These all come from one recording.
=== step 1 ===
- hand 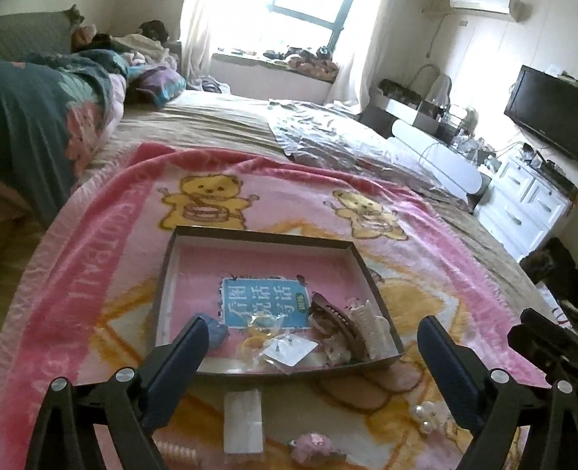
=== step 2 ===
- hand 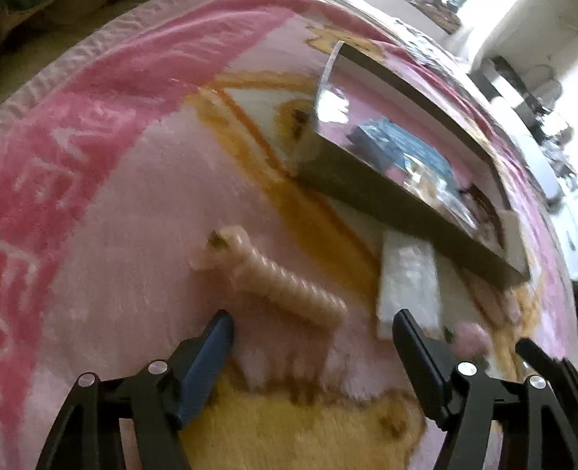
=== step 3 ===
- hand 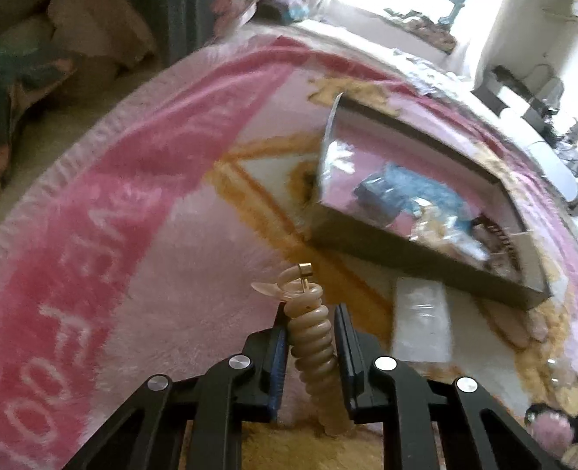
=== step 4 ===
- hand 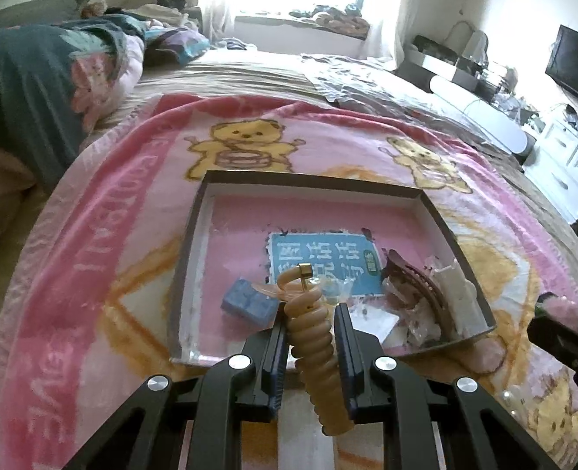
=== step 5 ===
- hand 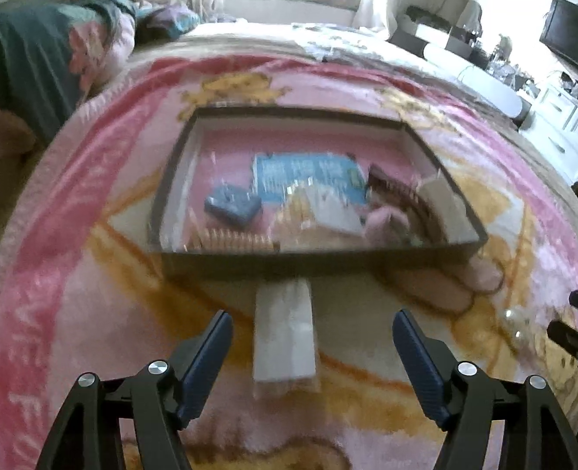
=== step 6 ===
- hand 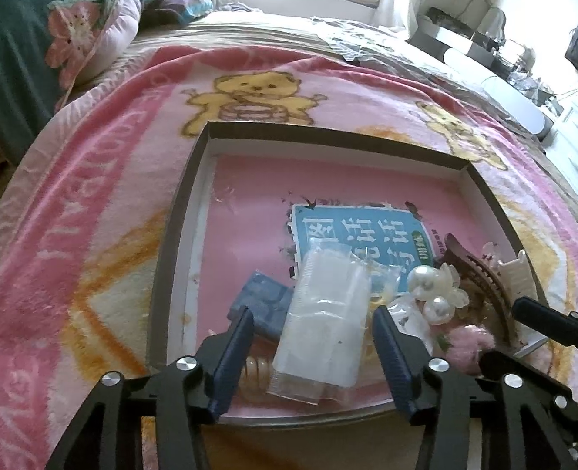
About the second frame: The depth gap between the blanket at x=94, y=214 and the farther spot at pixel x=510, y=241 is 117 millimetres.
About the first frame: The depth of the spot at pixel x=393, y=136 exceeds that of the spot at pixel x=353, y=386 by 1997 millimetres.
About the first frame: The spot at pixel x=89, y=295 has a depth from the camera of 284 millimetres.
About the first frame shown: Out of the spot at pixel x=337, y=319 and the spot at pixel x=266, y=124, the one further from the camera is the spot at pixel x=266, y=124.
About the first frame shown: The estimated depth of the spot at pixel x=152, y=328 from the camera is 248 millimetres.
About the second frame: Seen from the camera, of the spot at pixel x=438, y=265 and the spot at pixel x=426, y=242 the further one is the spot at pixel x=438, y=265.
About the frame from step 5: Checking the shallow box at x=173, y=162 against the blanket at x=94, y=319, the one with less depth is the blanket.
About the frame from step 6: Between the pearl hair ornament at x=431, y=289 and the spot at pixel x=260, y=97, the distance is 319 millimetres.
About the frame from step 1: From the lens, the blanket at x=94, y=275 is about 310 millimetres away.
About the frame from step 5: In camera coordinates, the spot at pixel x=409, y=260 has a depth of 208 millimetres.
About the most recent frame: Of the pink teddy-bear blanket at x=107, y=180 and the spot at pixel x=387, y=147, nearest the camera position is the pink teddy-bear blanket at x=107, y=180.
